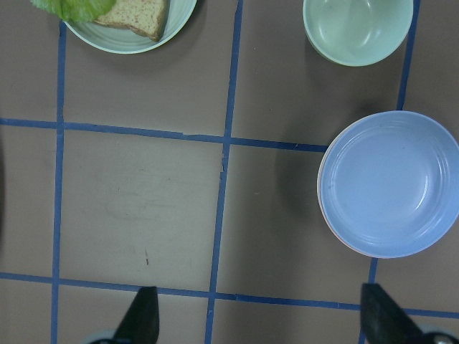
- What vertical offset, in the gripper frame, lies between the blue plate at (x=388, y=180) and the gripper's approach axis? Give it in metres.
- Around 0.009 m up, I think.
- How far must the arm move sideways so the gripper is aligned with the blue plate? Give it in metres.
- 0.215 m right.
- Tell me how much farther the gripper must advance to line up with the blue plate. Give it in metres.
- 0.333 m or so.
